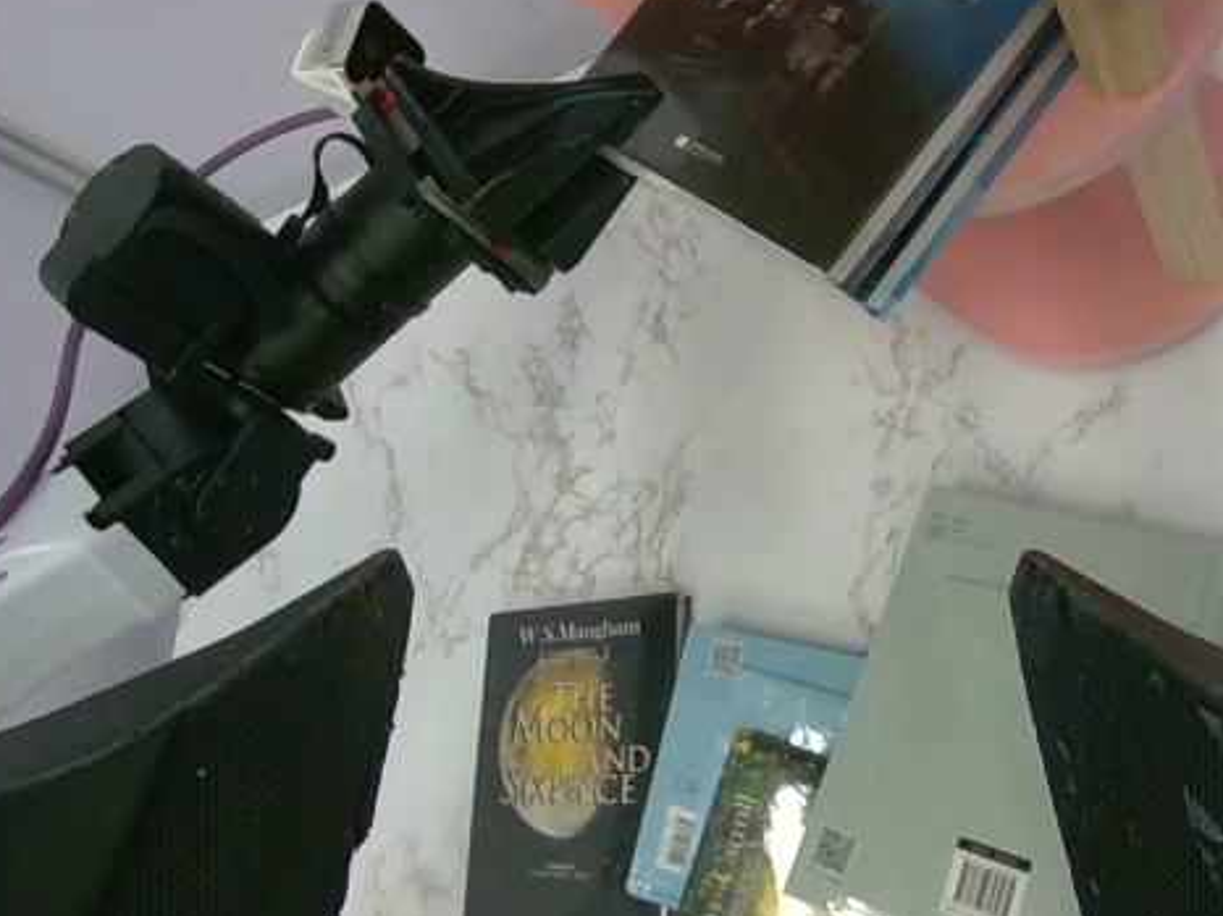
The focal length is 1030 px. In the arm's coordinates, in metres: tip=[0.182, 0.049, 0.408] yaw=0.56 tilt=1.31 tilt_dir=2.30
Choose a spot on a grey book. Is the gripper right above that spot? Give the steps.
Grey book: at (935, 854)
Going straight down, the gripper lands at: (1175, 763)
Error right in the picture ~ -0.099 m
Error up in the picture ~ -0.037 m
Picture right, in the arm's axes = (cos(yaw), sin(yaw)) = (cos(0.56), sin(0.56)) = (0.847, 0.531)
Picture up, in the arm's axes = (-sin(yaw), cos(yaw)) = (-0.531, 0.847)
Move = error right * picture right + error up * picture up = -0.099 * (0.847, 0.531) + (-0.037) * (-0.531, 0.847) = (-0.064, -0.084) m
Goal = tip + move = (0.182, 0.049) + (-0.064, -0.084) = (0.118, -0.035) m
Length of the move = sqrt((-0.064)**2 + (-0.084)**2) = 0.106 m
Lined up (within 0.02 m)? 0.106 >= 0.02, so no
